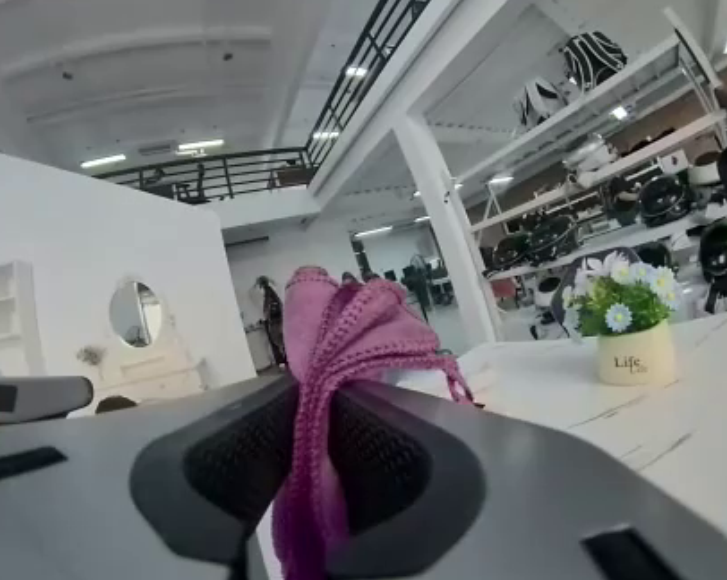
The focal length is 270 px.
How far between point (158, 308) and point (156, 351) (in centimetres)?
38.0

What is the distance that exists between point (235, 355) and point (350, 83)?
365.0 cm

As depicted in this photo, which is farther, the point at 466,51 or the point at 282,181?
the point at 282,181

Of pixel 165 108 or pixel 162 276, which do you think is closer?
pixel 162 276

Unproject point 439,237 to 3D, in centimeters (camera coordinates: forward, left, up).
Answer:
(241.2, -69.7, 46.3)

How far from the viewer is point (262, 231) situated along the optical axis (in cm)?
466.4

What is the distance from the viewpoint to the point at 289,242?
5254mm

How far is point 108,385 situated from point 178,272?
3.868 ft

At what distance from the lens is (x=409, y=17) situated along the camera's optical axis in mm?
2017

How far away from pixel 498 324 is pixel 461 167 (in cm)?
342.0

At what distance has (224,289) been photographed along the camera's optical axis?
231.1 centimetres

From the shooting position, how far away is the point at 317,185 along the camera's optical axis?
415.0cm

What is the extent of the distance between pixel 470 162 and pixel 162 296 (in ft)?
16.30

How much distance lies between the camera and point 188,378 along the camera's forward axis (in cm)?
171.0

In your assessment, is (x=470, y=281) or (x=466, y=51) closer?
(x=466, y=51)

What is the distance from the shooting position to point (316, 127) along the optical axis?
4120 millimetres

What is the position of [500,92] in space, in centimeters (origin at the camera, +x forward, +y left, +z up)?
(266.8, -179.0, 232.1)

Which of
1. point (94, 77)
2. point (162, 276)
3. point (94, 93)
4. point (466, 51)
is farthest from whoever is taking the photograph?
point (94, 93)

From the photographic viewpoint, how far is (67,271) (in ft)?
5.06

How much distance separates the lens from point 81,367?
1552 mm

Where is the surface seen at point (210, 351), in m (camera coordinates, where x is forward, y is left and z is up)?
(2.184, 1.340, -0.595)

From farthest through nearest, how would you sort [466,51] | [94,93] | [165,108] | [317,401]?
[165,108] > [94,93] > [466,51] > [317,401]

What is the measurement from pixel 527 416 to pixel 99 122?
7.97 meters
